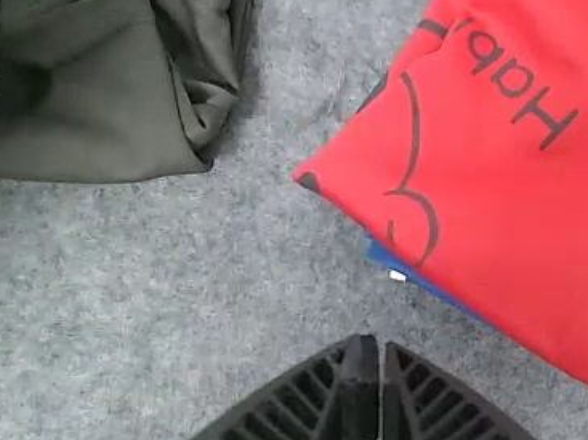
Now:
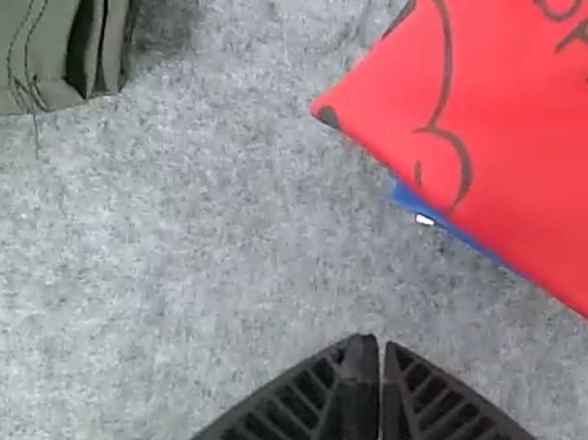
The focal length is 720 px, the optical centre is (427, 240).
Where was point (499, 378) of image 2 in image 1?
hidden
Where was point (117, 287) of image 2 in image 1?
[108, 343]
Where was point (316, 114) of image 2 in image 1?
[298, 179]
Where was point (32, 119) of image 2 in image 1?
[33, 187]
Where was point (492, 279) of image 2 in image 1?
[461, 331]
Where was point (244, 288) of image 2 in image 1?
[228, 343]
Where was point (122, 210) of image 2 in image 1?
[114, 270]
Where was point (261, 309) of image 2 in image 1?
[245, 363]
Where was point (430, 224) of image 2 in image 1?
[402, 280]
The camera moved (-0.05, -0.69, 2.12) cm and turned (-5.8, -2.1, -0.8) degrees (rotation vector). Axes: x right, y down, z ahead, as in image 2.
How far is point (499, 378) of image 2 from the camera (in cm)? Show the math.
Match in image 1: hidden, so can't triangulate
Depth by eye ≈ 26.9 cm
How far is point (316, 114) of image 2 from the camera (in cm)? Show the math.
Match in image 1: (298, 179)
Lens distortion: small
With the camera's turn undone = (298, 179) rotated by (5.8, 2.1, 0.8) degrees = (325, 104)
Parallax in y = 104 − 114 = -10 px
Pixels from centre = 104 − 240 = -136 px
Depth = (focal length × move down − pixels from centre × move ahead) / parallax = (720 × (-0.69) − (-136) × 2.12) / (-10) = (-496.8 − (-288.32)) / (-10) = -208.48 / (-10) = 20.8 cm
